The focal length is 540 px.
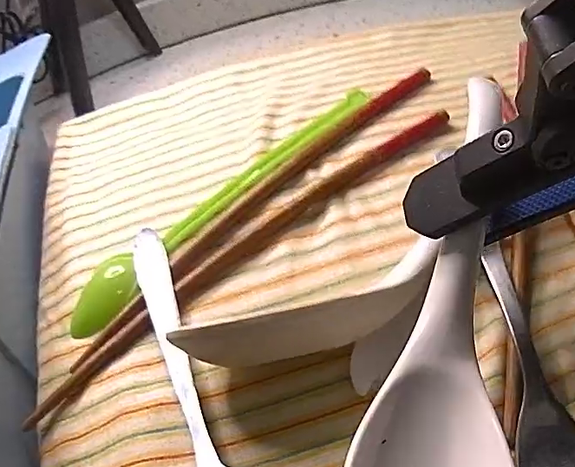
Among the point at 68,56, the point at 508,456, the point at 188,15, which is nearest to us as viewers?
the point at 508,456

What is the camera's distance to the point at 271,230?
0.689 feet

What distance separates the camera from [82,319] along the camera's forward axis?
198 mm

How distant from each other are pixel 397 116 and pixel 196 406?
6.51 inches

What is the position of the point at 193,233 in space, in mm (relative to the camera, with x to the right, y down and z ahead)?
(-39, -1, 221)

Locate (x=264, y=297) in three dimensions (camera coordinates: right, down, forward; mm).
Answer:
(-8, 22, 190)

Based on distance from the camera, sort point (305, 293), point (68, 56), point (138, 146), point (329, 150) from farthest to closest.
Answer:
point (68, 56) → point (138, 146) → point (329, 150) → point (305, 293)

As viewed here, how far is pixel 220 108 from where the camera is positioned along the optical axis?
286 mm

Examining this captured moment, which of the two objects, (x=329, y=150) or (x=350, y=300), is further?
(x=329, y=150)

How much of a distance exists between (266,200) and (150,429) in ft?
0.344

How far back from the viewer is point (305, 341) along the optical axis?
15.8cm

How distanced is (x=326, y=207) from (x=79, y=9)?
0.345 meters

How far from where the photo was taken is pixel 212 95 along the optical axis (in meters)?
0.296

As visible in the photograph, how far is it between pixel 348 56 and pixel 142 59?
9.08 inches

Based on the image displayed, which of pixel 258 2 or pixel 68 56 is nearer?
pixel 68 56

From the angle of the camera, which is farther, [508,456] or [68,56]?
[68,56]

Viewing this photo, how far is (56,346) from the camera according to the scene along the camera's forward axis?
0.647ft

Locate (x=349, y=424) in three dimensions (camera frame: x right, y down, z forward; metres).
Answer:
(0.017, 0.056, 0.149)

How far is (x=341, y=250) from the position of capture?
19.8 cm

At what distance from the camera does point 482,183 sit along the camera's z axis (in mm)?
121

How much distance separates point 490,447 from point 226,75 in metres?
0.257

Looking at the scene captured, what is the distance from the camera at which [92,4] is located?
41.7 cm

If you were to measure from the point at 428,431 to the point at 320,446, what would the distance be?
4.6cm
